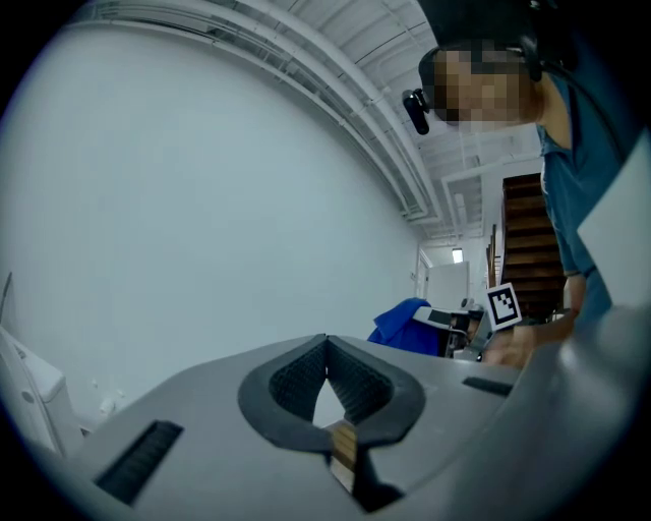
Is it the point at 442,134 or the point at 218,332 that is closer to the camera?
the point at 218,332

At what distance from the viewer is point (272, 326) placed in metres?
0.72

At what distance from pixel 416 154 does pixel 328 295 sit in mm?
1392

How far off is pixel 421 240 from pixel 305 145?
2.49 meters

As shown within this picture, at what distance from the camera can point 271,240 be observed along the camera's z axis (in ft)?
2.45

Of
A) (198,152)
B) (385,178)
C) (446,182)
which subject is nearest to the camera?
(198,152)

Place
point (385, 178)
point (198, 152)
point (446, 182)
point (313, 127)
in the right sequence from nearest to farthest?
point (198, 152) < point (313, 127) < point (446, 182) < point (385, 178)

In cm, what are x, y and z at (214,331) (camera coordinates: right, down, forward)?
(-47.9, 31.4, 54.8)

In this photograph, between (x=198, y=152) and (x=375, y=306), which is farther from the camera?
(x=375, y=306)

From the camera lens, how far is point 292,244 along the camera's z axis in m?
0.83

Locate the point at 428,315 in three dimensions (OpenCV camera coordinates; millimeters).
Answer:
(168, 92, 213)

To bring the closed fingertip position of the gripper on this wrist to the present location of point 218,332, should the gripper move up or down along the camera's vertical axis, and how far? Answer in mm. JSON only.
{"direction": "down", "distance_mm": 268}

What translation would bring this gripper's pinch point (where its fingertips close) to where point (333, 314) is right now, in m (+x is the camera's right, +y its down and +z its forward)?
(0.050, 0.321, 0.883)

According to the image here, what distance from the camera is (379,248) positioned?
56.51 inches

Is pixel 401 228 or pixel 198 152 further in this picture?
pixel 401 228

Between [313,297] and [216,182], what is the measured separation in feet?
2.60

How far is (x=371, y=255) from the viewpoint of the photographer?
1336mm

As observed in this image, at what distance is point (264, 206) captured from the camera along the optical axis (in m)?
0.73

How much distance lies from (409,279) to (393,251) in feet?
2.08

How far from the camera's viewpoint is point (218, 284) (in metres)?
0.58

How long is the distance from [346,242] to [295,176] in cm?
56.8

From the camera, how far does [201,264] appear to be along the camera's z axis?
0.54 meters

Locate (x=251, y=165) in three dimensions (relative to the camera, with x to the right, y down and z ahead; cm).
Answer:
(-37.7, -48.7, 68.2)

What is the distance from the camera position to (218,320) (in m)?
0.57

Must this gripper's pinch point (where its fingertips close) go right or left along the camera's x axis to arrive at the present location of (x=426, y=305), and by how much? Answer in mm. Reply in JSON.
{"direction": "right", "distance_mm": 171}

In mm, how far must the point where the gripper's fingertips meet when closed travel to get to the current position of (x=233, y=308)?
673

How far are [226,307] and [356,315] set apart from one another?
0.92 metres
